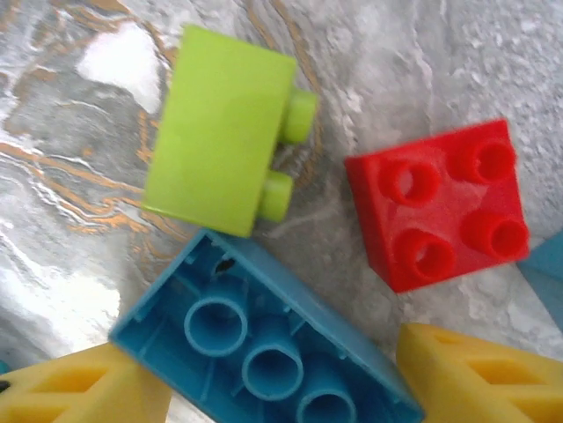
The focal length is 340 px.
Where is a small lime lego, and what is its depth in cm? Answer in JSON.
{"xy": [221, 132], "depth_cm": 5.7}
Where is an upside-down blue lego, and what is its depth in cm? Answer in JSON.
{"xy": [256, 338], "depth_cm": 7.2}
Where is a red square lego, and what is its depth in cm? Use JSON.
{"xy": [437, 205], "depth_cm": 7.4}
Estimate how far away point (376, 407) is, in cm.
7.9
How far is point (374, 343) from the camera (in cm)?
9.7
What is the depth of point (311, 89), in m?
0.087
